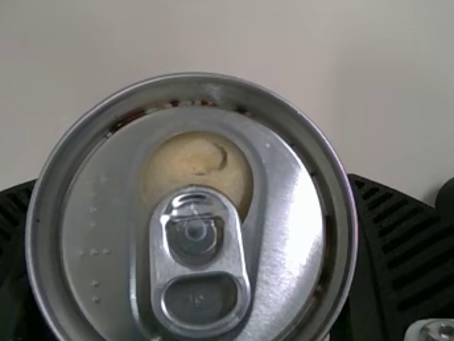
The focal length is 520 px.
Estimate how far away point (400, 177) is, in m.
0.277
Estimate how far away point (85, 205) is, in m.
0.097
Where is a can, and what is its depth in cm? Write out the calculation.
Location: (192, 224)
Endpoints: (44, 165), (338, 313)
Span in pixels = sqrt((338 - 44)**2 + (313 - 165)**2) = 329 px
True span ~ 6.1 cm
Distance = focal length * true span / span in pixels = 520 * 6.1 / 329 = 9.6 cm
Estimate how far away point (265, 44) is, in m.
0.297
